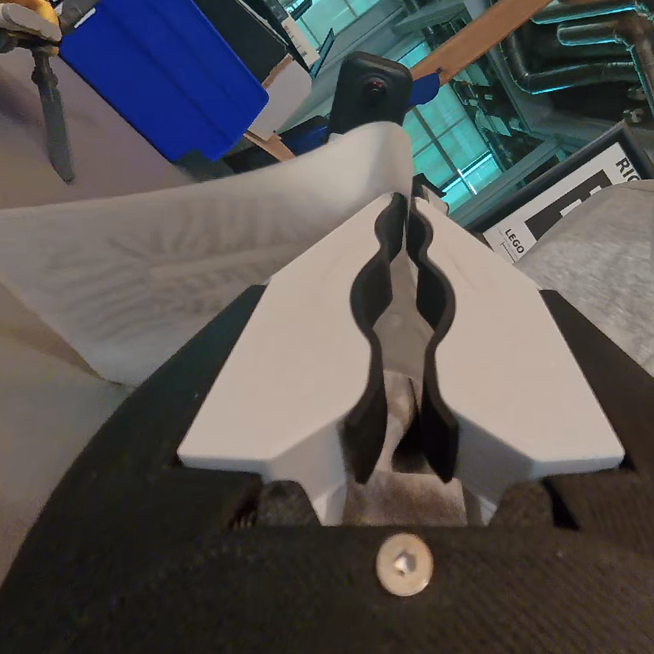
Estimate depth: pixel <563, 226>. Use a full sentence.
The z-distance from the camera to pixel <563, 226> is 32.7 centimetres.

From where this photo was taken, how far away is pixel <427, 529>? Use a full sentence.
The depth at pixel <427, 529> is 5.7 centimetres.

Tell me the distance from the camera to pixel <68, 426>. Use a full sentence.
Pixel <68, 426> lies at roughly 17.9 centimetres from the camera.

Going by depth from the camera, is pixel <182, 290> the nearer one relative to pixel <339, 350>? (Y/N)
N

